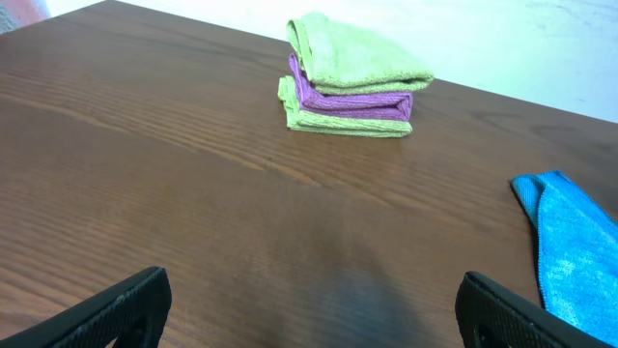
Operator: Quick one: lateral offset from the jaws to the purple cloth @ [387, 105]?
Options: left: 0.093 m | right: 0.093 m
Robot: right: 0.093 m
Operator: Estimate the sideways and vertical offset of the green cloth @ [354, 63] from the gripper's line of sight.
Options: right: 0.049 m, up: 0.029 m | left: 0.049 m, up: 0.029 m | left: 0.049 m, down: 0.029 m | right: 0.049 m, down: 0.029 m
Robot: right: 0.049 m, up: 0.029 m
Operator: How far must I push the gripper forward so the fingertips line up with the green cloth @ [354, 63]?
Options: 0.640 m | 0.300 m
Robot: 0.300 m
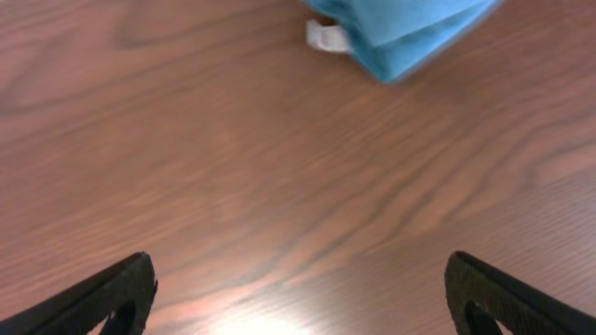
Operator: Quick one: lateral offset from the jaws to the cloth @ [400, 31]?
Options: right: 0.077 m | left: 0.077 m
Robot: right: 0.077 m
Operator: How far must I push the gripper forward so the fingertips line up with the cloth @ [400, 31]?
Options: 0.057 m | 0.172 m | 0.298 m | 0.099 m
Robot: 0.172 m
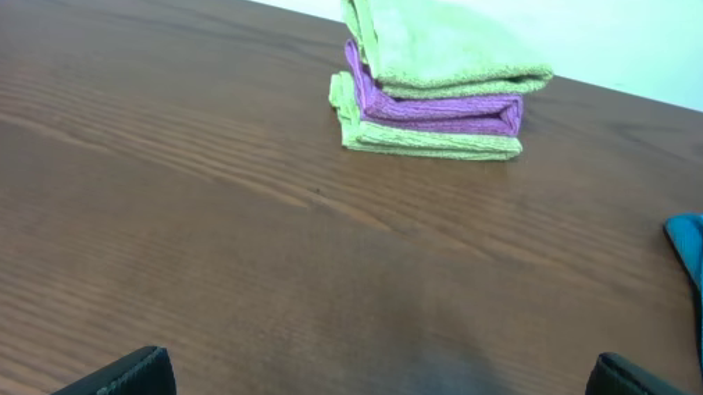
Operator: Quick one: lateral offset from the jaws to the green cloth @ [439, 53]?
Options: right: 0.049 m | left: 0.049 m
Robot: right: 0.049 m
Operator: How far must I push the gripper forward so the fingertips line up with the purple cloth @ [486, 114]?
Options: 0.796 m | 0.494 m | 0.191 m | 0.307 m
Robot: 0.307 m
